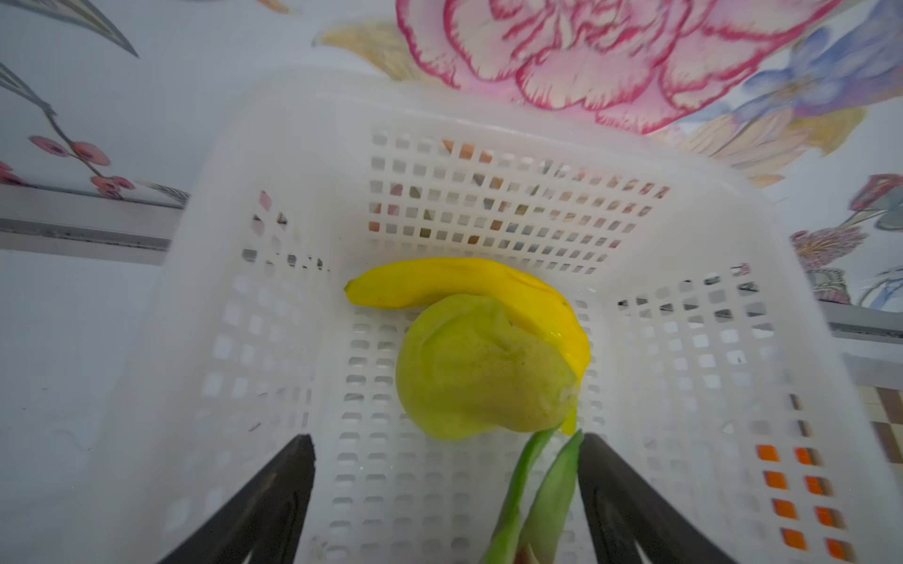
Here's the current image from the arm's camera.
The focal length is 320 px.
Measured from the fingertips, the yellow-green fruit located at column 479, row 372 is 5.0 cm away.
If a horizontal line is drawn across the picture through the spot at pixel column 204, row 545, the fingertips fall above it.
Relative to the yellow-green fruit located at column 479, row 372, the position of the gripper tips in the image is lower.
